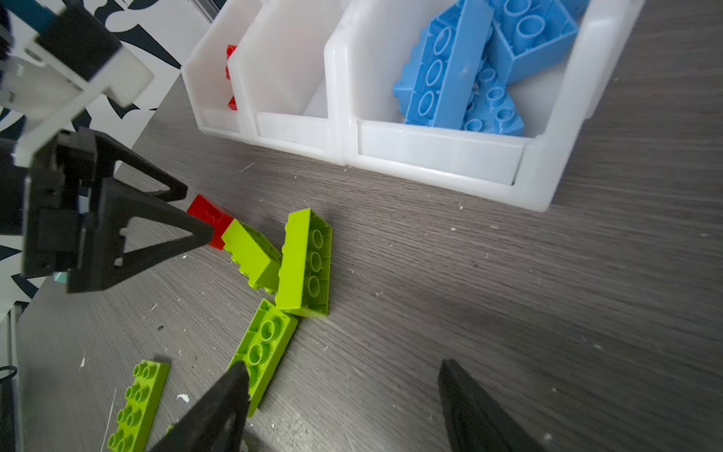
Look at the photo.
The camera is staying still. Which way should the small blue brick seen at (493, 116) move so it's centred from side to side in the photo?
left
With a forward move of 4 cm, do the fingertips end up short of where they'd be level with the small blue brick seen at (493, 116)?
yes
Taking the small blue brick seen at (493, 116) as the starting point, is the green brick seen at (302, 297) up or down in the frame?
down
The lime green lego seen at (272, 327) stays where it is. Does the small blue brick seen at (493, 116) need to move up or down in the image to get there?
down
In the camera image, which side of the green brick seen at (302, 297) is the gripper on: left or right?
right
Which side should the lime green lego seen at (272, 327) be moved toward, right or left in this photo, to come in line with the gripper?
right
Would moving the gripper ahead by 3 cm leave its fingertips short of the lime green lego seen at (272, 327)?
yes
